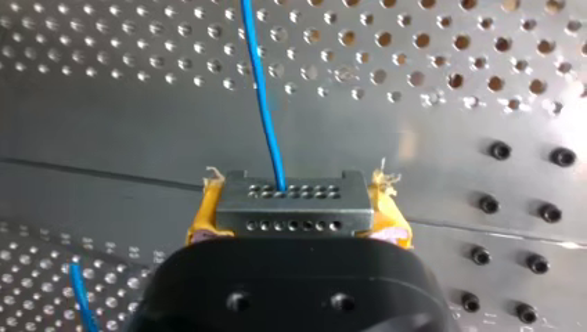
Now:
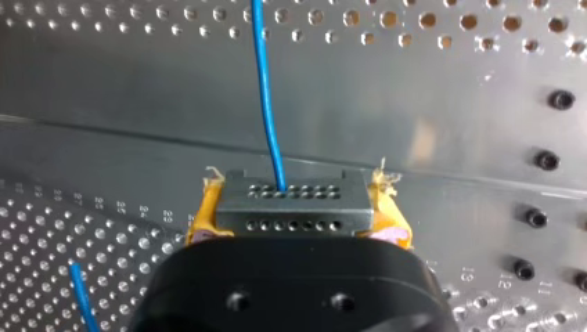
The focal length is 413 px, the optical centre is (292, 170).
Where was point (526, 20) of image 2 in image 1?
[467, 82]
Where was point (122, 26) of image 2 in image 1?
[115, 74]
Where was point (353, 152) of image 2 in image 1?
hidden
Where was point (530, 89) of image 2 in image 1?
[472, 142]
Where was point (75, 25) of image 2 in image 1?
[66, 71]
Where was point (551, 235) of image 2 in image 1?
[494, 271]
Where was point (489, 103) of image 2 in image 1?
[437, 153]
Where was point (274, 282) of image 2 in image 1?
on the gripper
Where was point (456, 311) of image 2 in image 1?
out of view
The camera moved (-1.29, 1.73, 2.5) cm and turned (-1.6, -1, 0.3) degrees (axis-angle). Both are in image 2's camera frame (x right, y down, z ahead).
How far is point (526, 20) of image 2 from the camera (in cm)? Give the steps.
Same point in image 1: (467, 82)
Lens distortion: small
With the camera's turn undone = (467, 82) rotated by (1.6, 1, -0.3) degrees = (476, 68)
Shift in x = 476 − 526 = -50 px
Pixels from centre = 476 − 292 = 184 px
Depth = (focal length × move right − pixels from centre × move ahead) / shift = (413 × (-1.29) − 184 × 2.5) / (-50) = (-532.77 − 460) / (-50) = -992.77 / (-50) = 19.9 cm
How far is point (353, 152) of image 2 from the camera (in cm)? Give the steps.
Same point in image 1: hidden, so can't triangulate
Depth ≈ 24.5 cm
